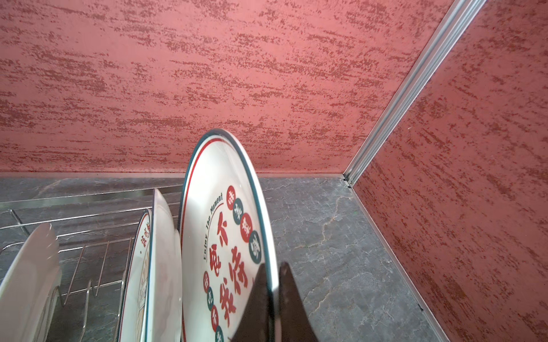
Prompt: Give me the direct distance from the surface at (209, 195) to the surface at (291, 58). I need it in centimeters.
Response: They're about 29.4cm apart.

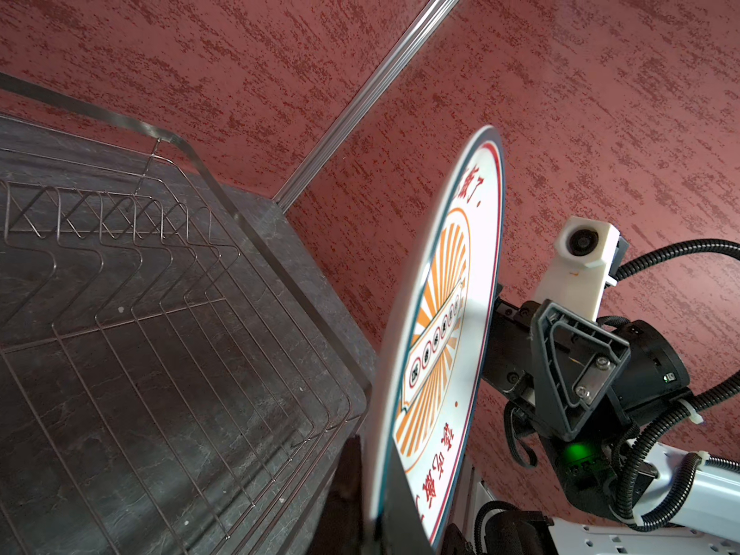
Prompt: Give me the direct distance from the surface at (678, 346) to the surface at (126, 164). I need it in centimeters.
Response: They're about 95.8cm apart.

